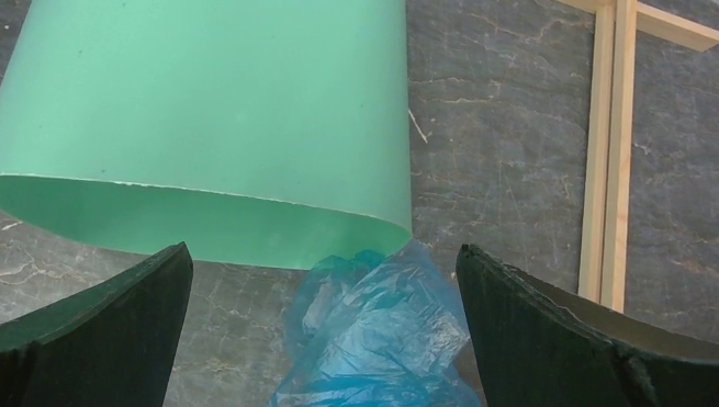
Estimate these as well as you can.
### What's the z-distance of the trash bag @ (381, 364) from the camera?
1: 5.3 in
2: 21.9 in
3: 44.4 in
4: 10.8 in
4

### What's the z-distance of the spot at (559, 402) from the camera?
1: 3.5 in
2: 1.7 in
1

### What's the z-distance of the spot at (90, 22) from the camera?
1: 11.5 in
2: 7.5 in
2

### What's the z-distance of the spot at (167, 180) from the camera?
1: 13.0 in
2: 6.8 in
2

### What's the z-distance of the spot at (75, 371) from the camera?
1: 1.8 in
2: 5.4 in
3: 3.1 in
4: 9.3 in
3

